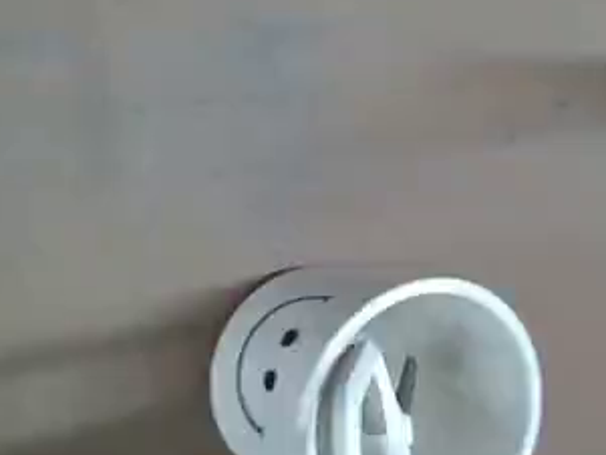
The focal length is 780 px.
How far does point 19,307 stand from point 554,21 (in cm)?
26.2

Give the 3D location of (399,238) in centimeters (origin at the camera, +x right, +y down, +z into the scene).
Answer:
(4.2, 0.5, 33.4)

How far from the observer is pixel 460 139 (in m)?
0.345

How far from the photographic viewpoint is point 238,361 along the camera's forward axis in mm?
274

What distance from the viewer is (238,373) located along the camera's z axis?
0.272 m

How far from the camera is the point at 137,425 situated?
11.34 inches

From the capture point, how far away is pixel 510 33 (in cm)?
35.5

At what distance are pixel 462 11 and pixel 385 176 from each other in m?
0.080

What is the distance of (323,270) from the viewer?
301 millimetres

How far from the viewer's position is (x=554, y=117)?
0.370 metres

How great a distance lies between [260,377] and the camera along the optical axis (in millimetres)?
256

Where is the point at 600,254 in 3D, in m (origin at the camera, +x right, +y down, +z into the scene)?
(0.154, 0.013, 0.390)

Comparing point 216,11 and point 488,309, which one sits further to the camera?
point 216,11

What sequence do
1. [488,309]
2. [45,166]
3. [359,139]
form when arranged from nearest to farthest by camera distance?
[488,309], [45,166], [359,139]

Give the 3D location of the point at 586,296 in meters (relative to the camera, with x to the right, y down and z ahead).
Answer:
(0.146, 0.035, 0.387)

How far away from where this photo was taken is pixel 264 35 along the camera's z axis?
0.998 feet

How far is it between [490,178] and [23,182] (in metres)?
0.194

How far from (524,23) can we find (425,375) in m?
0.170

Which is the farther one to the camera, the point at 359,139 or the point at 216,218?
the point at 359,139

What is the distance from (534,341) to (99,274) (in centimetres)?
20.8

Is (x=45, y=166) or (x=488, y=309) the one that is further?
(x=45, y=166)

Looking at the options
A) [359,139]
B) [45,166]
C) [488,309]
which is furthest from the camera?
[359,139]

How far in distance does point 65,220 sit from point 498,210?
187 millimetres
